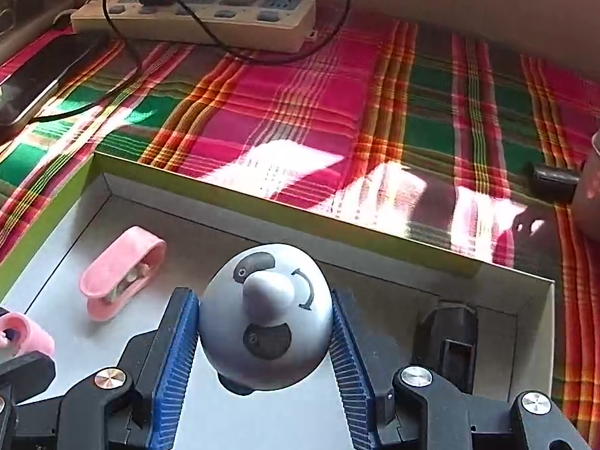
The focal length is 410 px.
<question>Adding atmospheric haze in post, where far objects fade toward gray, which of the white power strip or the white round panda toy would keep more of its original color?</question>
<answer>the white round panda toy</answer>
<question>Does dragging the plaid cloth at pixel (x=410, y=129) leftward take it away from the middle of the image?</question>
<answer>no</answer>
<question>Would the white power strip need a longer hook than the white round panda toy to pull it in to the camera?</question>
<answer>yes</answer>
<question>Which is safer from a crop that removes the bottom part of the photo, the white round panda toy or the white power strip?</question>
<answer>the white power strip</answer>
